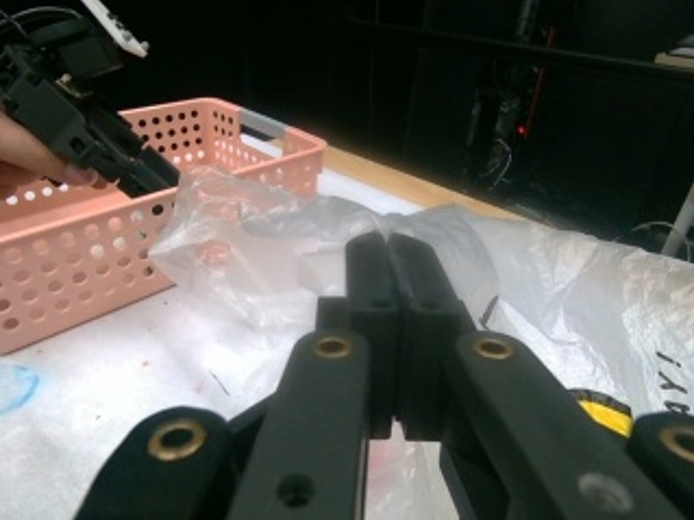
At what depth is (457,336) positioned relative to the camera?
79 millimetres

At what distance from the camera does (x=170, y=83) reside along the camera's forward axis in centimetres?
130.2

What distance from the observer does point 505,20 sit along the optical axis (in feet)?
5.55

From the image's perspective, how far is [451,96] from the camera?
1564 millimetres

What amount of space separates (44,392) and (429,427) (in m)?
0.28

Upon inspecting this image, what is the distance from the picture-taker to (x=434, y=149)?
161.6 cm

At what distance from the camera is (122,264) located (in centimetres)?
32.9

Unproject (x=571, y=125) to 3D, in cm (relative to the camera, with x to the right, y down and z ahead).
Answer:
(83.2, -50.1, 174.8)

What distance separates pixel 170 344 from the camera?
313 mm

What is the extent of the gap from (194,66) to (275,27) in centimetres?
30.2

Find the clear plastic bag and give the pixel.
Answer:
[584, 312]

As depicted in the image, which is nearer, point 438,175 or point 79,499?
point 79,499

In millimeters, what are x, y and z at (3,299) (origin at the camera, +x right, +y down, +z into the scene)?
(-205, 23, 281)

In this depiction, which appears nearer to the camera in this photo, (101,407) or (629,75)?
(101,407)

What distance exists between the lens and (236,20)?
1.41 metres

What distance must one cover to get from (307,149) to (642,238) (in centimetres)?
153.4

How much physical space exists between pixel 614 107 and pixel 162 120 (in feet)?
5.19

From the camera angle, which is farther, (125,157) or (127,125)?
(127,125)
